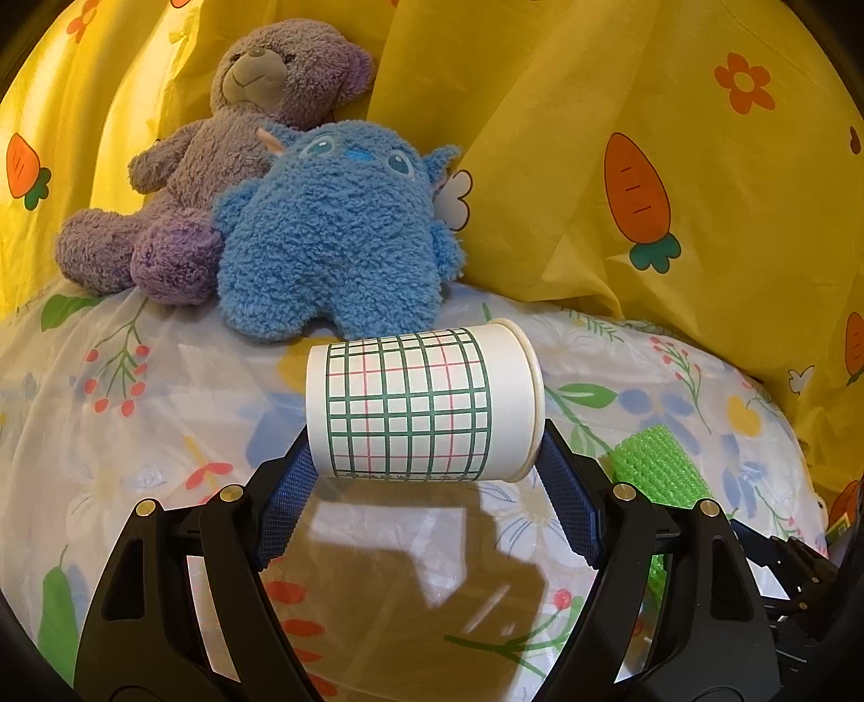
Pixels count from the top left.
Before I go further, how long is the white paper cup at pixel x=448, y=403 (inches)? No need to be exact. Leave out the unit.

3

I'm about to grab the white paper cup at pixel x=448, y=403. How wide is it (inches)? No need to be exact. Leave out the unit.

2

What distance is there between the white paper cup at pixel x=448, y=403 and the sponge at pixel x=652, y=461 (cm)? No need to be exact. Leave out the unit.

15

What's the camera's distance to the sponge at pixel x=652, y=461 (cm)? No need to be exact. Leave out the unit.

16

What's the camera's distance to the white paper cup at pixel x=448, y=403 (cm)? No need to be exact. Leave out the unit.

10

